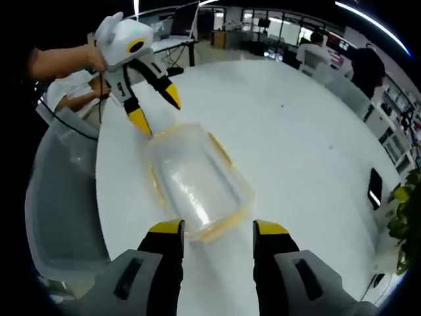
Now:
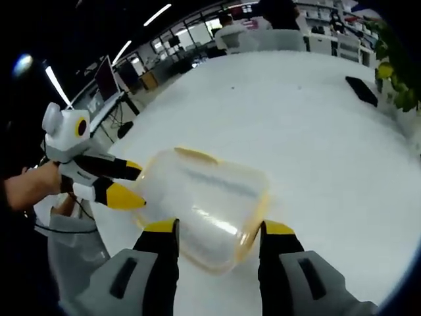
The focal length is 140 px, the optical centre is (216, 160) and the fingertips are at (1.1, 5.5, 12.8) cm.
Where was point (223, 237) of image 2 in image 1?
[196, 221]
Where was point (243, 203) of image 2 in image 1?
[226, 205]
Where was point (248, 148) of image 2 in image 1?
[259, 165]
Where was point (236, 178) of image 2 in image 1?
[236, 182]
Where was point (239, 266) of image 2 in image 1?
[199, 241]
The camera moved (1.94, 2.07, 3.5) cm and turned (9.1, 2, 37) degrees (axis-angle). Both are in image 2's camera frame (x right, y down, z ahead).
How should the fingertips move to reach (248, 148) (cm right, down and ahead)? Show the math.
Same point in image 1: (259, 165)
Lens distortion: too large to triangulate
Depth by eye ≈ 24.1 cm
Right of the camera ≈ 5.7 cm
Down from the camera ≈ -2.1 cm
Offset = (right, down, depth) - fingertips = (5.7, -2.1, 24.1) - (1.1, 5.5, 12.8) = (4.6, -7.6, 11.3) cm
Would closing now pinch that exact spot? no
